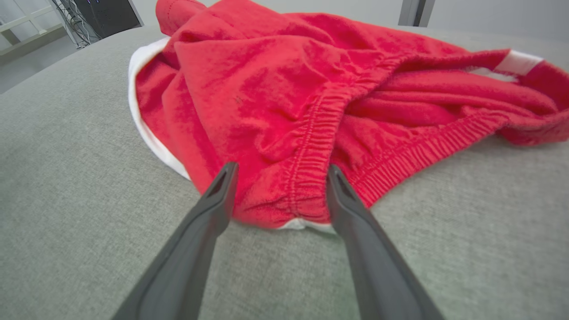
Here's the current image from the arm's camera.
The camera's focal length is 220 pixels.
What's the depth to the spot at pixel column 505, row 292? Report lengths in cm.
7.6
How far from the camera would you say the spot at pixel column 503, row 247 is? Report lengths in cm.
8.6
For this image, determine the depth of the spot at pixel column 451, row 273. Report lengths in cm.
8.3
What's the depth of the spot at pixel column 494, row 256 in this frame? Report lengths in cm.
8.4
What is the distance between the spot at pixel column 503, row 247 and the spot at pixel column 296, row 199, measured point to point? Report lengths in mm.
89
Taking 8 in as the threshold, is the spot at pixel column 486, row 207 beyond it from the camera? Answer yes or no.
No
